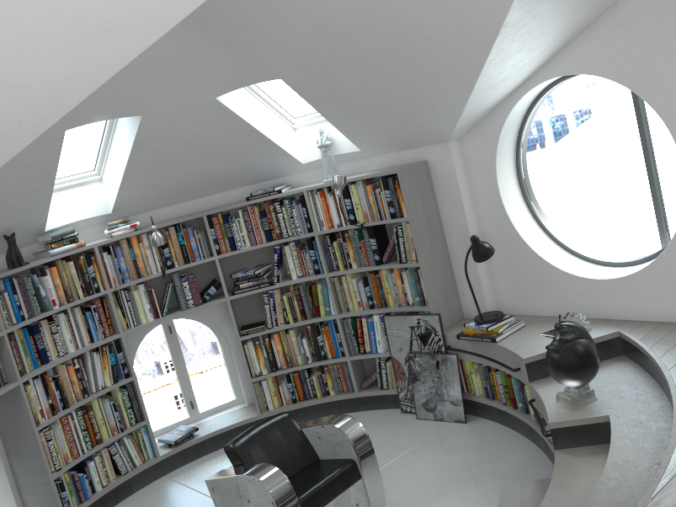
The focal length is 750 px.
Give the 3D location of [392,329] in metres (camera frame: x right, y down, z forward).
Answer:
(0.46, 0.64, 6.31)

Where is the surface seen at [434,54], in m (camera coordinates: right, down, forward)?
(0.58, -1.20, 4.42)

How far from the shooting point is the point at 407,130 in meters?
5.74

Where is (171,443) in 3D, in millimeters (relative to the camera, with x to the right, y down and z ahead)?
(-1434, 1632, 6560)

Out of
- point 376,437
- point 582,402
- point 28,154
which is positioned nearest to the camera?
point 582,402

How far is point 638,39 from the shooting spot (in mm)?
4549

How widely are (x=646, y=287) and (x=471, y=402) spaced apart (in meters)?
1.71

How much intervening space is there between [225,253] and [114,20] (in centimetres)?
441

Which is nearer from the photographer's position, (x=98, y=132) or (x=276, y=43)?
(x=276, y=43)

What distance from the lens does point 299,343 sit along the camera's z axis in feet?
22.0

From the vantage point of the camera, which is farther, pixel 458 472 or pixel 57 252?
pixel 57 252

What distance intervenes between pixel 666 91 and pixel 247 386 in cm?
446

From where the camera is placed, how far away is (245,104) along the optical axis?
5865 mm

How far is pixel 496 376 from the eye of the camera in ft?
18.4

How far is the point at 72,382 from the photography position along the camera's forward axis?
5.97 meters

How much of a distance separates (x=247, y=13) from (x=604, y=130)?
2164 centimetres

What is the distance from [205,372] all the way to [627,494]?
30.8 meters

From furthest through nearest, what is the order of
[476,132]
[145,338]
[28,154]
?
1. [145,338]
2. [476,132]
3. [28,154]

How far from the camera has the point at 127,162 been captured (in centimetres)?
589

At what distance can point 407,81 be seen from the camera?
16.0 feet

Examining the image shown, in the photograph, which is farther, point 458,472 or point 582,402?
point 458,472

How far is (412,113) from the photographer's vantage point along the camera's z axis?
5389 mm

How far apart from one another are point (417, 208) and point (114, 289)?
8.43 feet
